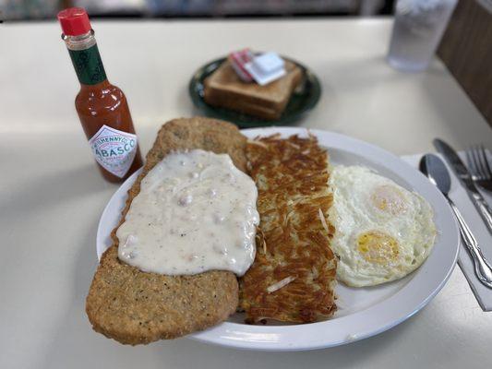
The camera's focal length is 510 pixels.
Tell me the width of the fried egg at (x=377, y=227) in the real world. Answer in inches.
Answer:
3.7 in
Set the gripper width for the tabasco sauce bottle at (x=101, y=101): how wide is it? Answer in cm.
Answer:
4.4 cm
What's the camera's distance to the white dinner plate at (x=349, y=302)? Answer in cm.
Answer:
41.8 cm
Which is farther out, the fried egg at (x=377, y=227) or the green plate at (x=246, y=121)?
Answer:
the green plate
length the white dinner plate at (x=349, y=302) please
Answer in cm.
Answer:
28.7 cm
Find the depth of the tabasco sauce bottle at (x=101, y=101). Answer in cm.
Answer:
45.4 cm
